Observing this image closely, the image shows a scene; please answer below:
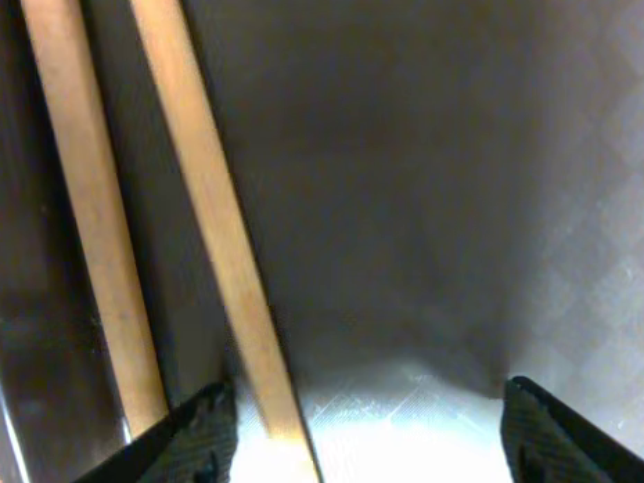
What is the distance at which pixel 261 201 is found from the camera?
0.284ft

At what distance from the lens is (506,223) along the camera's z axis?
0.09 m

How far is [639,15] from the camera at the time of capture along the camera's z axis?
78 mm

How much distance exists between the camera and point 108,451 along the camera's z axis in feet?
0.32

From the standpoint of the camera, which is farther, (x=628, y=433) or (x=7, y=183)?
(x=628, y=433)

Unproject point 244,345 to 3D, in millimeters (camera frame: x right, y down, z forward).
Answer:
(-15, 21, 91)

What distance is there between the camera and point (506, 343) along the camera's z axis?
0.312 ft

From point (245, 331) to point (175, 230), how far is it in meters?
0.02

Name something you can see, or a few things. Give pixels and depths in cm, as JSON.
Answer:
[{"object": "chopsticks", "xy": [226, 231], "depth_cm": 8.6}]

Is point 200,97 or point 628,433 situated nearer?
point 200,97

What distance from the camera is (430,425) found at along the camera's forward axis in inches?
3.95

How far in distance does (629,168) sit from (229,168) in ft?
0.26

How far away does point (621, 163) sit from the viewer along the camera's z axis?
0.279 feet

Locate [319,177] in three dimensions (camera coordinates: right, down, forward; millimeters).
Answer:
(0, -12, 86)

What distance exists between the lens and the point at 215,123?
0.08 m

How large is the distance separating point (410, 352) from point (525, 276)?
29 millimetres

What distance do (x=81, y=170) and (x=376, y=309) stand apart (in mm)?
60

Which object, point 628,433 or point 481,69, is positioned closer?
point 481,69
